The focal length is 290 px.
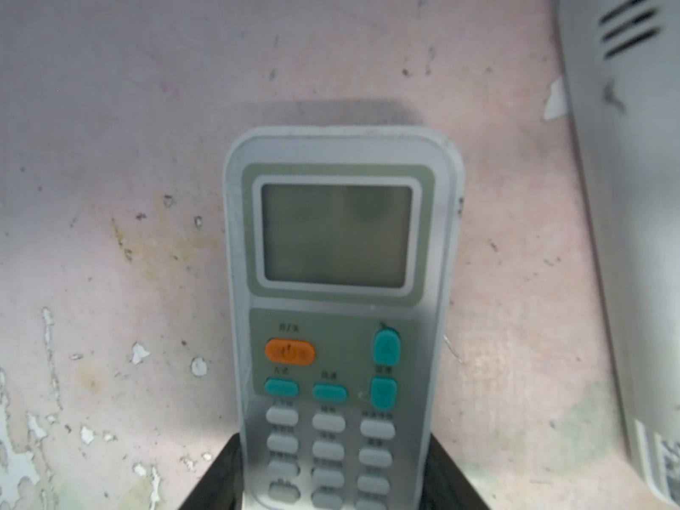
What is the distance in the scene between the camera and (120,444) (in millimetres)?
108

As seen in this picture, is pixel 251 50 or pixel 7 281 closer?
pixel 251 50

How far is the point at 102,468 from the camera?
11.2cm

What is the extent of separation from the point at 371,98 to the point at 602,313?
0.269 ft

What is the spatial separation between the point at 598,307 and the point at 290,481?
0.316 feet

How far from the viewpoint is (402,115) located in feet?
0.25

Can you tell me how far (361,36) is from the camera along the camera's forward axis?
0.246 ft

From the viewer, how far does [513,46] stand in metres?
0.07

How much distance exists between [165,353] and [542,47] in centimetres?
13.6

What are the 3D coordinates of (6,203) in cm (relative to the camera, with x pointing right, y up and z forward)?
(-11.3, 1.7, 9.4)

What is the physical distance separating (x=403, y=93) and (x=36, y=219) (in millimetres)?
123

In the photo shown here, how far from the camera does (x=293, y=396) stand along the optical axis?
7.2cm

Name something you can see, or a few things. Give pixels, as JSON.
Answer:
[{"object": "grey-white remote control", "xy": [338, 264]}]

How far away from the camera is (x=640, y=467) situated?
0.08 m

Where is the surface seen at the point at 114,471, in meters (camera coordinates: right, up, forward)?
(-0.096, -0.086, 0.111)

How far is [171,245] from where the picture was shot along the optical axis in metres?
0.09

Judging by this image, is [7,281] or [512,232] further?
[7,281]

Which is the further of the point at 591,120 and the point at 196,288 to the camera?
the point at 196,288
